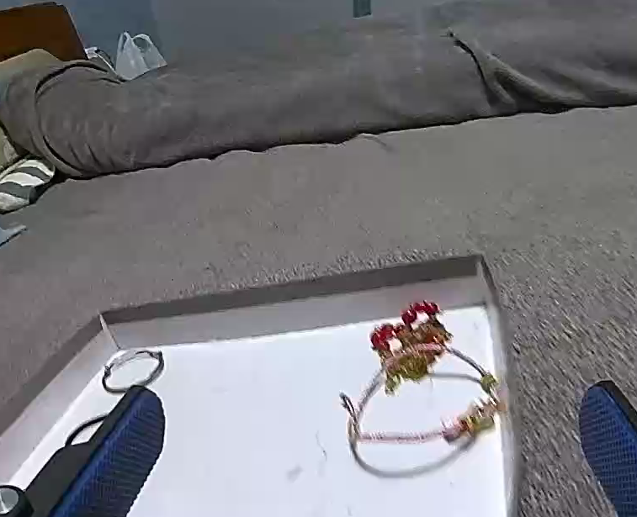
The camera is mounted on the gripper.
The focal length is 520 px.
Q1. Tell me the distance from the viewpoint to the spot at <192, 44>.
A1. It's 2363 mm away.

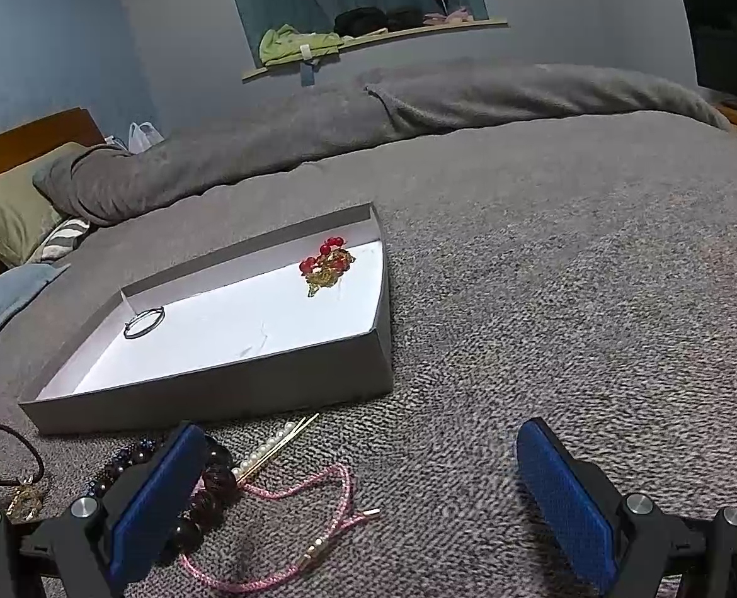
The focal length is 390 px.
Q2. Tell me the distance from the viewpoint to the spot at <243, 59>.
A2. It's 1953 mm away.

